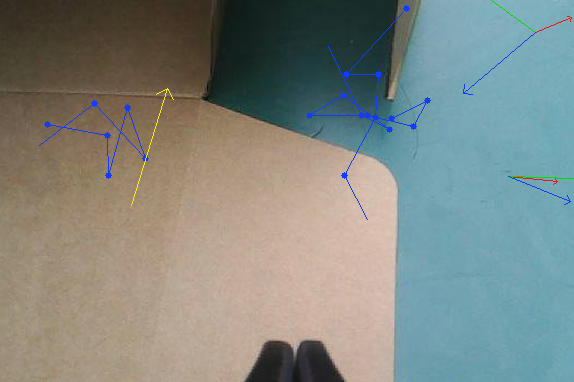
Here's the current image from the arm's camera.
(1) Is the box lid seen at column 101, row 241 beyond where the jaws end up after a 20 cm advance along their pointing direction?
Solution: Nope
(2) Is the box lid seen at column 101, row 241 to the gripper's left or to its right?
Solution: Left
